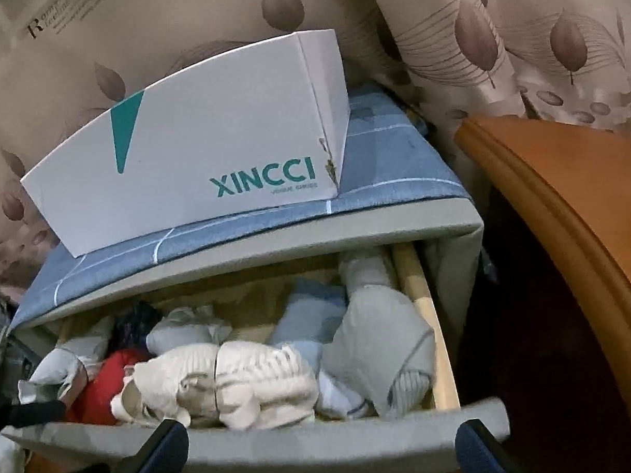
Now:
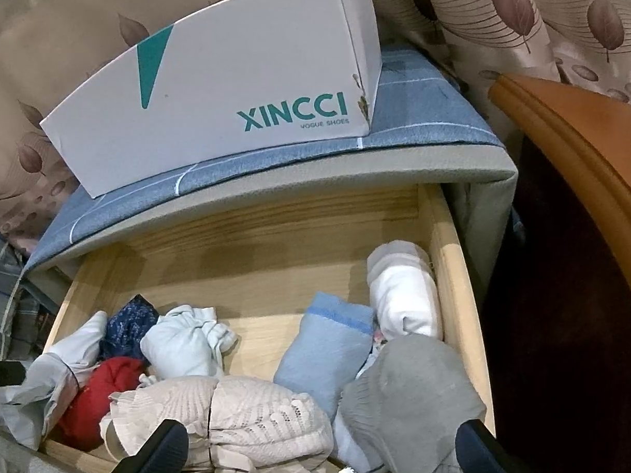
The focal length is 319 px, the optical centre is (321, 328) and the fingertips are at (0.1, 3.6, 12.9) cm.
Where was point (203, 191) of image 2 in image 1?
[180, 260]
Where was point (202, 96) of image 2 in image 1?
[175, 163]
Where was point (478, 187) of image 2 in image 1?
[445, 240]
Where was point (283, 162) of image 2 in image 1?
[255, 230]
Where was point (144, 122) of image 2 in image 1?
[120, 186]
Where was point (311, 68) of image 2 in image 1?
[278, 134]
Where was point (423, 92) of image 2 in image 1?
[390, 143]
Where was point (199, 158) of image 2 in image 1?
[176, 222]
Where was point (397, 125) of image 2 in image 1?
[365, 184]
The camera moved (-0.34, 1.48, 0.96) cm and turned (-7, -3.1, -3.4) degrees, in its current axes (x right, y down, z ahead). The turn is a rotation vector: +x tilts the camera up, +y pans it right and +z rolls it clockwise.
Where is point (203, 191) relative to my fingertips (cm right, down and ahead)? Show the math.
In image 1: (180, 260)
Lens distortion: too large to triangulate
Estimated depth ≈ 19.1 cm
Right of the camera ≈ -8.0 cm
Down from the camera ≈ -9.3 cm
From the fingertips = (right, down, depth) − fingertips = (-8.0, -9.3, 19.1) − (0.1, 3.6, 12.9) = (-8.1, -12.9, 6.2) cm
If I closed now, would that point be between the fingertips? no
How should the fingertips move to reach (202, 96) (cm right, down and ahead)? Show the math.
In image 1: (175, 163)
Lens distortion: too large to triangulate
Estimated depth ≈ 15.9 cm
Right of the camera ≈ -7.9 cm
Down from the camera ≈ -15.4 cm
From the fingertips = (right, down, depth) − fingertips = (-7.9, -15.4, 15.9) − (0.1, 3.6, 12.9) = (-8.0, -19.0, 3.0) cm
If I closed now, would that point be between the fingertips? no
